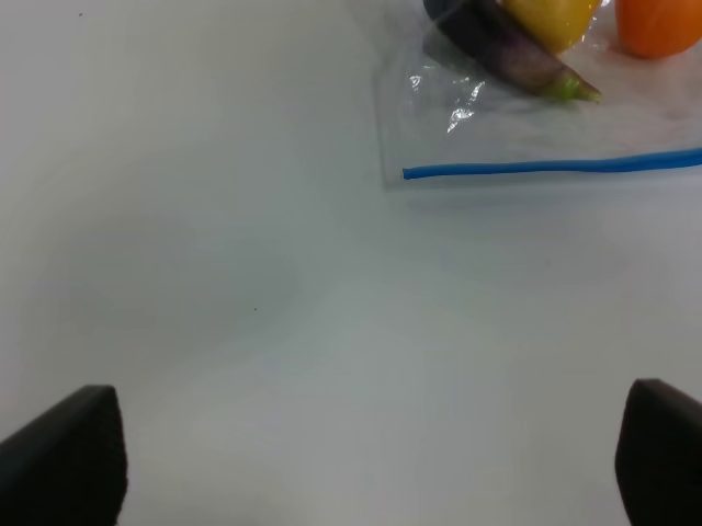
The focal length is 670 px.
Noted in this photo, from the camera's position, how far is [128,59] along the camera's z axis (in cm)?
57.5

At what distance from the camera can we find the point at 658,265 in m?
0.45

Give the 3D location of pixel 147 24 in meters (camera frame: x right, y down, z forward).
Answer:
(-0.182, -0.211, 0.605)

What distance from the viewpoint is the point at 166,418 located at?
1.284ft

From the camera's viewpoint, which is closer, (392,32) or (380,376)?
(380,376)

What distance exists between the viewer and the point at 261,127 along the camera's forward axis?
1.731 ft

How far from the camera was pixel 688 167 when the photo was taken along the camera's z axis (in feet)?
1.68

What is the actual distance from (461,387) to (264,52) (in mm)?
343

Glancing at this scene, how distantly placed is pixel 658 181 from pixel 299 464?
336 mm

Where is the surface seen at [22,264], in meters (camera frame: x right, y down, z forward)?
(-0.221, 0.004, 0.456)

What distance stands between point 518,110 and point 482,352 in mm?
225

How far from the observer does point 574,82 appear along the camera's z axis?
54.1 cm

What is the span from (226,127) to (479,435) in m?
0.30

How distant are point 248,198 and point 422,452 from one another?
22.4 centimetres

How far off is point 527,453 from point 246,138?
308mm

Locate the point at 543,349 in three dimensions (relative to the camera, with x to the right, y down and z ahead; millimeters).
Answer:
(120, 56, 415)

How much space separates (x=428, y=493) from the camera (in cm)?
36.2

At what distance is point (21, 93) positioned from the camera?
21.74 inches

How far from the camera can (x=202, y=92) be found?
1.805ft
